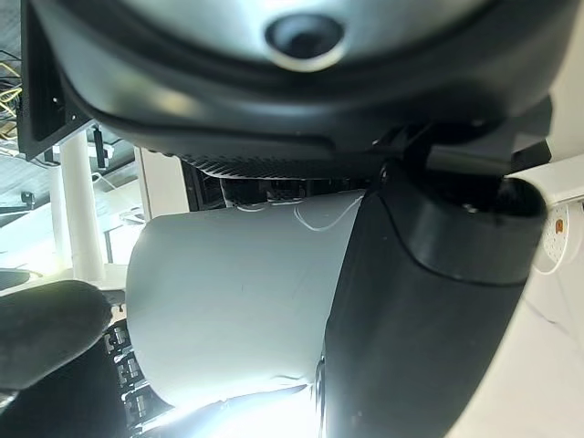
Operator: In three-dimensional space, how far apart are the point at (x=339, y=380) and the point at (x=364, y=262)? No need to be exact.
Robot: About 4 cm
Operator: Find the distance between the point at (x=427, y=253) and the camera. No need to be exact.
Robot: About 6 cm
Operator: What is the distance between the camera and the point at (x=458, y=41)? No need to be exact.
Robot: About 5 cm
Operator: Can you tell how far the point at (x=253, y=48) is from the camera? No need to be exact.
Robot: About 5 cm
